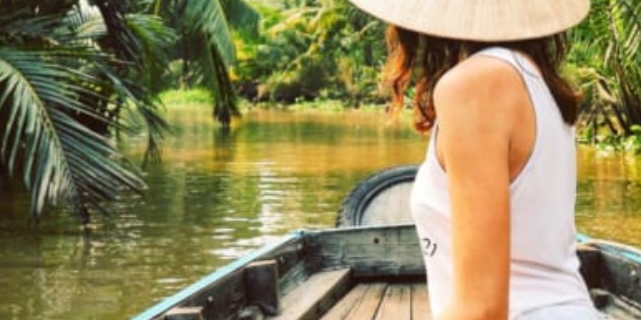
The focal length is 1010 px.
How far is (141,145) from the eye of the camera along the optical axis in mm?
20594

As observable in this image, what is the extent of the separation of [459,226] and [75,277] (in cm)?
585

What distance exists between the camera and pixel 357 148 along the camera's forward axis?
723 inches

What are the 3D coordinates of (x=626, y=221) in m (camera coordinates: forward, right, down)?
(8.73, 2.69, 0.54)

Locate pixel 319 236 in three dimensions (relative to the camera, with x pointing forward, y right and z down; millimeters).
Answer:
(4581, -2, 343)

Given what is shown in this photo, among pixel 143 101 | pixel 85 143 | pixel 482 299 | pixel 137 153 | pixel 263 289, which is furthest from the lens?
pixel 137 153

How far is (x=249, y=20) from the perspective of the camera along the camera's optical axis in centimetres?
2509

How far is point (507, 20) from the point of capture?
147 cm

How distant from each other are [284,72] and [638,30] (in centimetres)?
3419

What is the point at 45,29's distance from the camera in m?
9.09

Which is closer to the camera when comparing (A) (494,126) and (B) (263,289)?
(A) (494,126)

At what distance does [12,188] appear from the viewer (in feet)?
40.2

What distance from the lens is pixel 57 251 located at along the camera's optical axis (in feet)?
25.9

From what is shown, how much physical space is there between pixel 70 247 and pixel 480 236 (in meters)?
7.06

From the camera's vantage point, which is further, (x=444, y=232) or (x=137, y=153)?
(x=137, y=153)

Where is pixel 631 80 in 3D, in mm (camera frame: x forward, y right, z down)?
(16532, 5192, -1327)

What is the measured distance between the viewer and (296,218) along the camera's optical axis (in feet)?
30.5

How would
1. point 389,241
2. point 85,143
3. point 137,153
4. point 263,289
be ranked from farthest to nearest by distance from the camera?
point 137,153
point 85,143
point 389,241
point 263,289

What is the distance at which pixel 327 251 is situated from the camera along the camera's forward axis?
4.57 m

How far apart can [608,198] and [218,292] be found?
25.1ft

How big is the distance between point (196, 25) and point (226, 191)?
26.6 feet

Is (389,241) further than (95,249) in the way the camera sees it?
No

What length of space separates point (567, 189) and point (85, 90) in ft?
26.1
